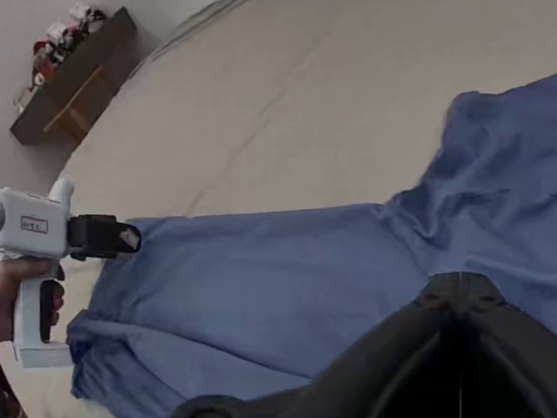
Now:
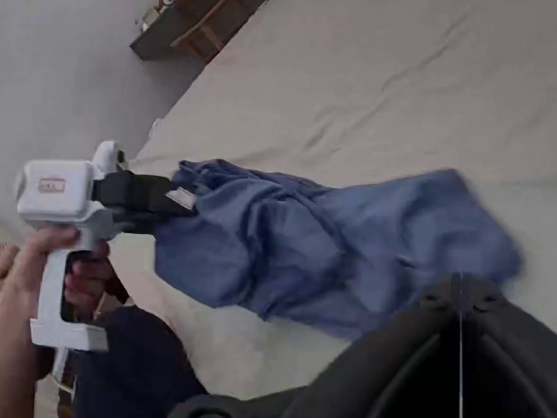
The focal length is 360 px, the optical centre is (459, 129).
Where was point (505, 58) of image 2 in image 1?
[308, 138]
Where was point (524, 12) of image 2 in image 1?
[335, 81]
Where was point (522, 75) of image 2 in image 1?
[320, 159]
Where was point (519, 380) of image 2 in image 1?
on the gripper
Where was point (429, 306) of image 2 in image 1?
on the gripper
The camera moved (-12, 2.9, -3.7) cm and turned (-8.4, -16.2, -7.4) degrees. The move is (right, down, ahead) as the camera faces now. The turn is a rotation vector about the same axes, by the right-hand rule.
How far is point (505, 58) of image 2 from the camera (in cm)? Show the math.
In image 1: (308, 138)
Lens distortion: too large to triangulate
Depth by eye ≈ 47.5 cm
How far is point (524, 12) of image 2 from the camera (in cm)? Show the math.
In image 1: (335, 81)
Lens distortion: too large to triangulate
Depth by eye ≈ 53.1 cm
